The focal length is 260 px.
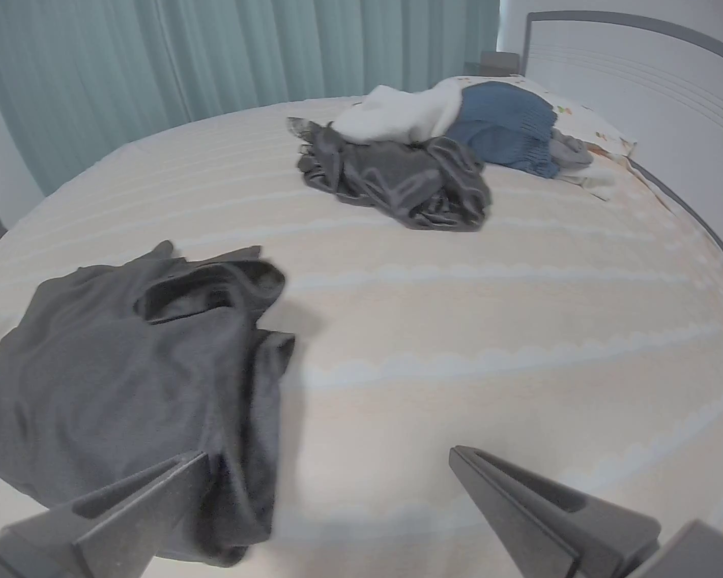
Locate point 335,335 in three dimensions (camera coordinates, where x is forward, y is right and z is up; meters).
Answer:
(0.159, -0.016, -0.028)

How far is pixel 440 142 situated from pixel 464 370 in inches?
9.35

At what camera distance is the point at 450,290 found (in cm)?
18.8

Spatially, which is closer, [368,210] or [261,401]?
[261,401]

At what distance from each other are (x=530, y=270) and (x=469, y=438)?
0.509 ft

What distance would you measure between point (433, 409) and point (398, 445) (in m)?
0.027

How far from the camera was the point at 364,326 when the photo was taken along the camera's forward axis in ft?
0.540

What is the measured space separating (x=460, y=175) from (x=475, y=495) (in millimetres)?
253

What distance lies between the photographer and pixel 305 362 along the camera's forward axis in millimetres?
145

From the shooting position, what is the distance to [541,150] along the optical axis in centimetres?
35.1

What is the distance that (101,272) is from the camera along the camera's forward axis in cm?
16.5

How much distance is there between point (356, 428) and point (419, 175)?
0.729ft

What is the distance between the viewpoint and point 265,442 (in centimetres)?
10.3

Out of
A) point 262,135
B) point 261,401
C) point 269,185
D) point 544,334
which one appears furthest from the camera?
point 262,135

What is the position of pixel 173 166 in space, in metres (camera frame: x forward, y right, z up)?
(0.459, -0.389, 0.277)

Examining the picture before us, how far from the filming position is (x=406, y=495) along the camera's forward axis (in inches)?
3.78

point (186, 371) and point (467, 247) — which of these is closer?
point (186, 371)

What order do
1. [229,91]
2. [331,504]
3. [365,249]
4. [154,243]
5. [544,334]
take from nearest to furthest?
[331,504], [544,334], [365,249], [154,243], [229,91]

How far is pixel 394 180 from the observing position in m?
0.246

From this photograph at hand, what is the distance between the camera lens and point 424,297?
183mm

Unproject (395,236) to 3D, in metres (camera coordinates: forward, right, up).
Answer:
(0.233, 0.030, 0.046)

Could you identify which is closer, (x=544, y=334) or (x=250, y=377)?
(x=250, y=377)

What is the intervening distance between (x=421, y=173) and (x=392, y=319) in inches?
6.07
